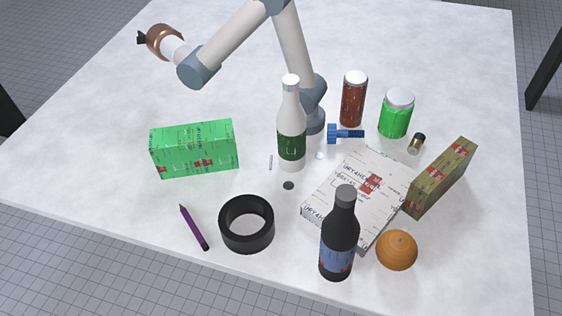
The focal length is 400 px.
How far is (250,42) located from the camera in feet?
3.887

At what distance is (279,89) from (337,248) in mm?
546

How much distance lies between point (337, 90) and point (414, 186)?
39.6 cm

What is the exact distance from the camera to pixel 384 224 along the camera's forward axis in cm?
73.6

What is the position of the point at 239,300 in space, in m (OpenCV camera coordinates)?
(-0.158, 0.550, 1.531)

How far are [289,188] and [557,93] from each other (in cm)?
212.1

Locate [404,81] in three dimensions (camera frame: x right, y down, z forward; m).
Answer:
(0.324, -0.200, 1.046)

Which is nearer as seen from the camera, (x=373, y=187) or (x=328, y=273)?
(x=328, y=273)

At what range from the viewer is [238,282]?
1578 mm

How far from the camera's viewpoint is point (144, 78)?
1.091 meters

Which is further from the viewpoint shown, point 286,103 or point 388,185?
point 388,185

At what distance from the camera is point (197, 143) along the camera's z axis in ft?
2.607

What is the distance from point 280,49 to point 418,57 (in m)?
0.390

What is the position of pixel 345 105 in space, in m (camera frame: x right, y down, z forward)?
(0.146, -0.118, 0.892)

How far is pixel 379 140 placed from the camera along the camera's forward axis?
914mm

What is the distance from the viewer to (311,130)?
0.912 meters

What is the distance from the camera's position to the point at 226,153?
0.831 m

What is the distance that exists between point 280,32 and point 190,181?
14.20 inches

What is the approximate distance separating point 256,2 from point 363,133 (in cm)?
36.1

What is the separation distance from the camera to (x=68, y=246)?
1.709 meters

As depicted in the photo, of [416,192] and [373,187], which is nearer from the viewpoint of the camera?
[416,192]
